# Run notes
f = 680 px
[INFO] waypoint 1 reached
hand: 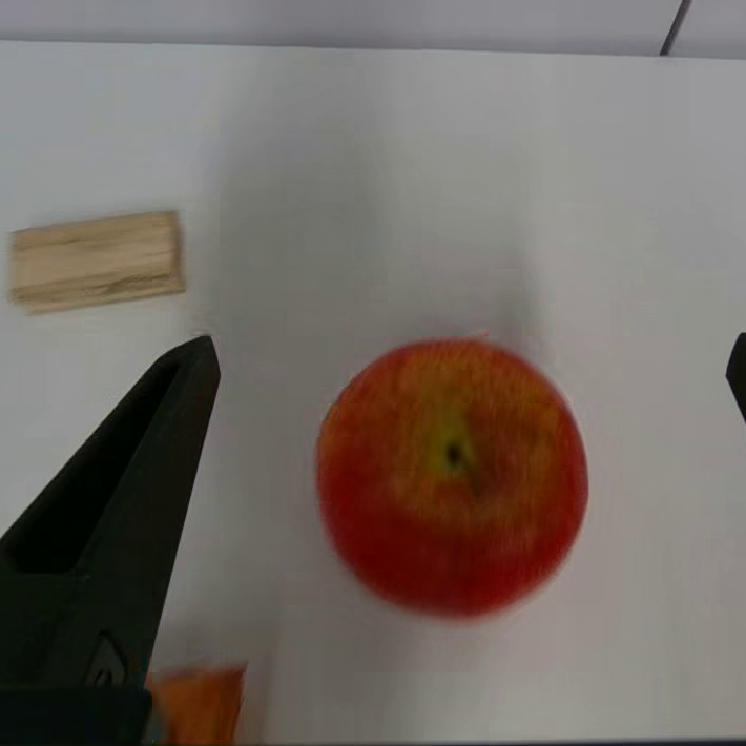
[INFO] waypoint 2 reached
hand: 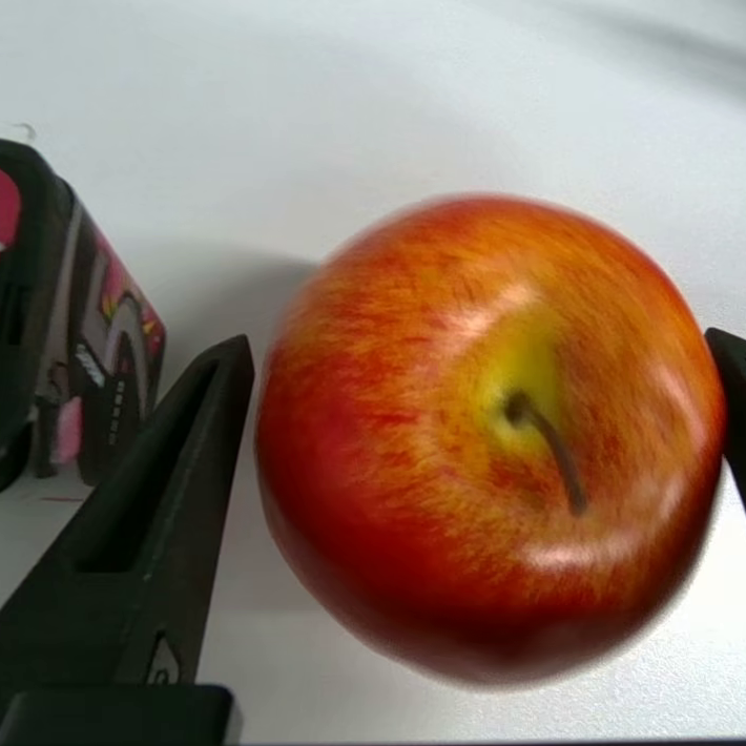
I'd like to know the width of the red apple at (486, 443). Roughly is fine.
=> About 6 centimeters
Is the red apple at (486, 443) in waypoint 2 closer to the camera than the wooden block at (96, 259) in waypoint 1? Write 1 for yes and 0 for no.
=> 1
